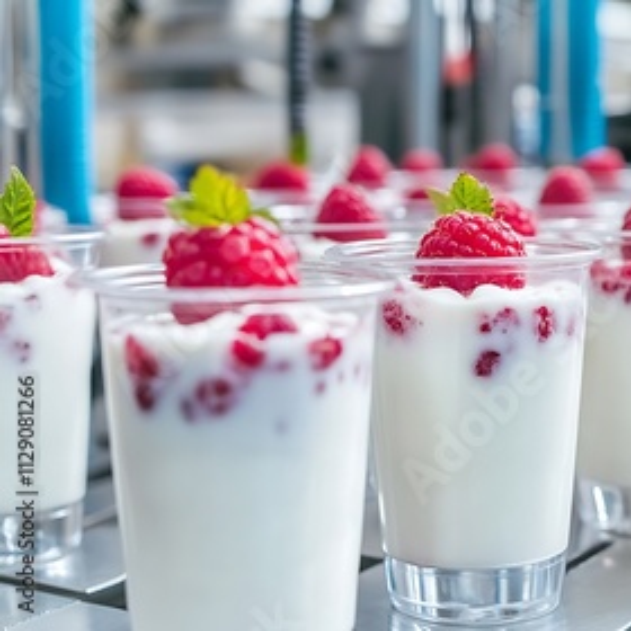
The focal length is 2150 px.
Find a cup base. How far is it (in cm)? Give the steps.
Position in the image: (476, 591)
Opposite edges: (390, 591), (560, 591)
Apparent size = 560 - 390 = 170 px
Actual size ≈ 4.0 cm
Depth = focal length × actual size / apparent size = 2150 × 4.0 / 170 = 50.6 cm
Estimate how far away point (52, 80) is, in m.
0.64
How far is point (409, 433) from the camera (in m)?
0.50
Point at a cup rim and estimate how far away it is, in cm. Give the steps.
Position in the image: (226, 294)
Opposite edges: (77, 280), (388, 287)
Apparent size = √((388 - 77)² + (287 - 280)²) = 311 px
Actual size ≈ 6.7 cm
Depth = focal length × actual size / apparent size = 2150 × 6.7 / 311 = 46.3 cm
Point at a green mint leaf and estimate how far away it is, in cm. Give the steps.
Position in the image: (212, 201)
Opposite edges: (170, 203), (249, 199)
Apparent size = √((249 - 170)² + (203 - 199)²) = 79 px
Actual size ≈ 1.7 cm
Depth = focal length × actual size / apparent size = 2150 × 1.7 / 79 = 46.3 cm
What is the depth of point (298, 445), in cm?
46.0
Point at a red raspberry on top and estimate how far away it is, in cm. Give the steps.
Position in the image: (224, 242)
Opposite edges: (181, 197), (264, 285)
Apparent size = √((264 - 181)² + (285 - 197)²) = 121 px
Actual size ≈ 2.6 cm
Depth = focal length × actual size / apparent size = 2150 × 2.6 / 121 = 46.2 cm
